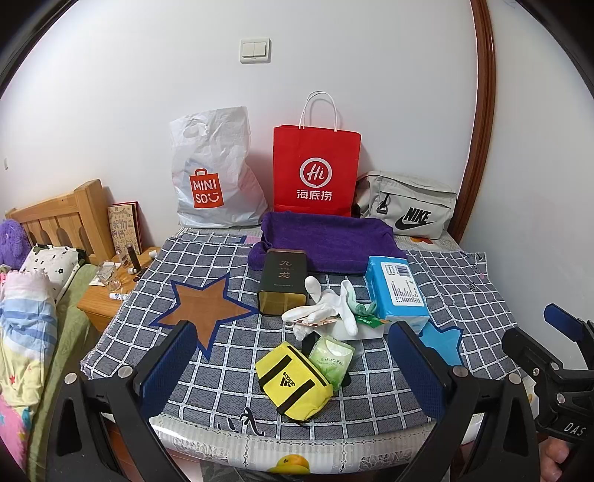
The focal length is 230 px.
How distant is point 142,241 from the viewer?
83.2 cm

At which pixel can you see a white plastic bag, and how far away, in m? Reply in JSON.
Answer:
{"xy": [215, 171], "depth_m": 0.485}

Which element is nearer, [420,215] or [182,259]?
[182,259]

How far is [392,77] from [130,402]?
0.829 metres

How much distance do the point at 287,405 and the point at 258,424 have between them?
0.158 feet

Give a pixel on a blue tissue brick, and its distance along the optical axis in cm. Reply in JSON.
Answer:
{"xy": [395, 289], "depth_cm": 37.4}

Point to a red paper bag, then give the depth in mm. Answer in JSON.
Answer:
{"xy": [316, 171], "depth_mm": 570}

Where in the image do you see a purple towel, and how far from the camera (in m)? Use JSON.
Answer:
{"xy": [327, 241], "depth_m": 0.583}

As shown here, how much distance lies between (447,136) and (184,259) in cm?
91.2

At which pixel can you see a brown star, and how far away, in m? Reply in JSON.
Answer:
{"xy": [202, 308], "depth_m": 0.387}

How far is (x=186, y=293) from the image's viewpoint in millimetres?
408

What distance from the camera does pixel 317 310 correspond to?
31.7 cm

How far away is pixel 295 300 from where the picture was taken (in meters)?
0.364

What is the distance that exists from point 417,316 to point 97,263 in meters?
1.178

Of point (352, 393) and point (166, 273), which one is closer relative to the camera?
point (352, 393)

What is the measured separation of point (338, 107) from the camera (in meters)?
0.565

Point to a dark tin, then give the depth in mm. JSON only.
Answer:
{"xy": [284, 286], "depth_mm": 363}

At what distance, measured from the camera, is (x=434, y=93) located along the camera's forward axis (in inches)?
19.65

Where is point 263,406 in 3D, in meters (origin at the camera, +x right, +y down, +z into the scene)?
(-0.039, 0.199, 0.256)

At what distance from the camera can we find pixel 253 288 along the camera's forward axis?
0.432 meters

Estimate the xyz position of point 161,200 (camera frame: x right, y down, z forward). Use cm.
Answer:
(-49.0, -21.4, 73.2)

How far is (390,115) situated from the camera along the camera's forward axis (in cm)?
56.8

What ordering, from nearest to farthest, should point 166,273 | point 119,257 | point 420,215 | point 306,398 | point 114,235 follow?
point 306,398 < point 166,273 < point 420,215 < point 119,257 < point 114,235
